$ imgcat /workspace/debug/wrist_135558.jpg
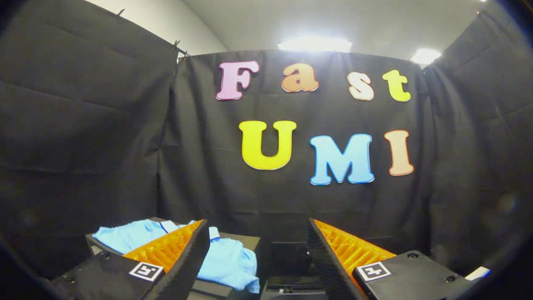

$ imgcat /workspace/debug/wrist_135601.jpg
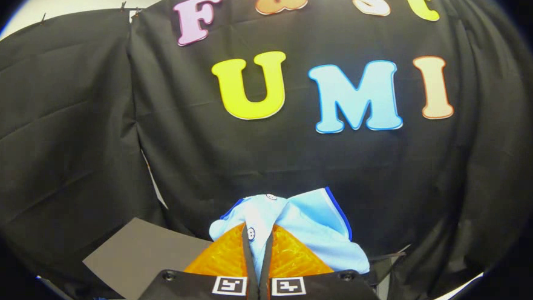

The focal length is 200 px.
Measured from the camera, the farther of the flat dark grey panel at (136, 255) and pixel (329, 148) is pixel (329, 148).
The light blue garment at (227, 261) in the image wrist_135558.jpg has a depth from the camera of 13.7 inches.
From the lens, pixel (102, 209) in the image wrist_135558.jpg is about 26.2 inches away.
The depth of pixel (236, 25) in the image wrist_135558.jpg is 82.8 inches.
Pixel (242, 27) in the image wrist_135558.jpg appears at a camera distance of 84.4 inches.
